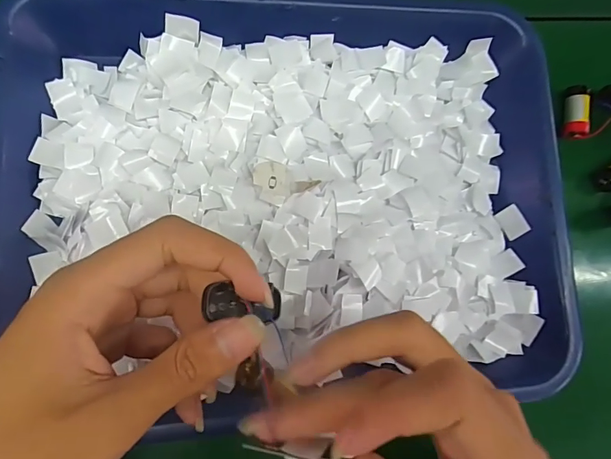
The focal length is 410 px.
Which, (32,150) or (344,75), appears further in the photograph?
(344,75)

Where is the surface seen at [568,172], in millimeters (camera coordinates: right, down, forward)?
(209, -46, 338)

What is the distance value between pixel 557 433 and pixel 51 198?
1.300 ft

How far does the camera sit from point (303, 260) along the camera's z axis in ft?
0.83

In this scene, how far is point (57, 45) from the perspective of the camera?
0.792 feet

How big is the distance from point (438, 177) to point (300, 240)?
0.10 m

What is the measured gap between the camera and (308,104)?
26.4cm

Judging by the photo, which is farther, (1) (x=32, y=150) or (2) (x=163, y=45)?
(2) (x=163, y=45)

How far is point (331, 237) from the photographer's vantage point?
256 mm

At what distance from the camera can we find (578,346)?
0.26 meters

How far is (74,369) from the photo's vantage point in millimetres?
141

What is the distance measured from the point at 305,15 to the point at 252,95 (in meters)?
0.06

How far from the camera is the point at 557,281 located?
0.876ft

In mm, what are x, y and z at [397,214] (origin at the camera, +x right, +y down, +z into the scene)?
(58, -10, 266)

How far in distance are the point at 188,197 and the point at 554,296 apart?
0.772ft

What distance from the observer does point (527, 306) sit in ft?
0.90

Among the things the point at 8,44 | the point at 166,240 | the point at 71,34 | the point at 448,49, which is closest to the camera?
the point at 166,240

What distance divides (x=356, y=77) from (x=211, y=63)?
94 mm

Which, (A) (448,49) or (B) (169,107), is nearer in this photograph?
(B) (169,107)

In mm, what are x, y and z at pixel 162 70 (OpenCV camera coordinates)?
(-87, -97, 247)

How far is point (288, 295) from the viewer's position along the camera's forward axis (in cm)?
24.8

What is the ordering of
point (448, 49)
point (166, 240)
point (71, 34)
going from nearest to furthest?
point (166, 240)
point (71, 34)
point (448, 49)

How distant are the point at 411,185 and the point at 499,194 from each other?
6.8 cm
